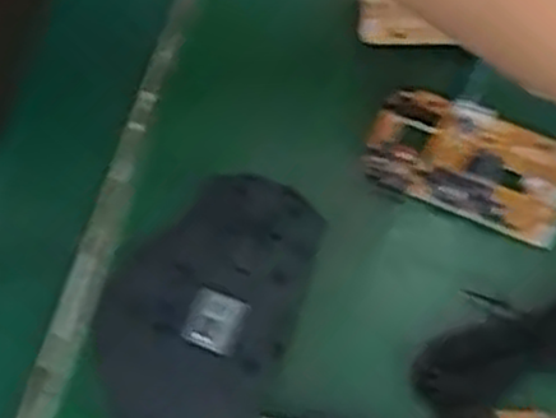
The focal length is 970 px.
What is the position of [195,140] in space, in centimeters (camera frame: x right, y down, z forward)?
(-3.5, -2.9, 41.1)

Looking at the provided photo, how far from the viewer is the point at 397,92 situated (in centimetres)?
40.5

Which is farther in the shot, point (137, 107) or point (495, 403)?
point (137, 107)

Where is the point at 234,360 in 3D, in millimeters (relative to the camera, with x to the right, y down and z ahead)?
(-17, 58, 380)

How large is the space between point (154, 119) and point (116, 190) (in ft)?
0.114

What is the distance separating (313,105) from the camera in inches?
16.20

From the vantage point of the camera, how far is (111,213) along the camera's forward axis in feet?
1.324

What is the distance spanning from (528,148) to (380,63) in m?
0.072

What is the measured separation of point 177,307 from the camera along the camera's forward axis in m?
0.384

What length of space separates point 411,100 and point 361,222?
0.055 metres

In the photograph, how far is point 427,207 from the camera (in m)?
0.393

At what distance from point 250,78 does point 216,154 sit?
3.9cm

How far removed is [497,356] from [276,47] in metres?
0.160

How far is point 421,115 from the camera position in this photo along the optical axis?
1.310 feet

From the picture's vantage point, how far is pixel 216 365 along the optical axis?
1.250ft

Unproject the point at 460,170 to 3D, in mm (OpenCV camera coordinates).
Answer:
(75, -16, 398)

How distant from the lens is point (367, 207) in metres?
0.397

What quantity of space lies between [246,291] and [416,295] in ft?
0.220

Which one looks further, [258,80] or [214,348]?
[258,80]

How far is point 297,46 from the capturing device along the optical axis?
420 mm

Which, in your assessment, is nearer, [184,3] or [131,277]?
[131,277]
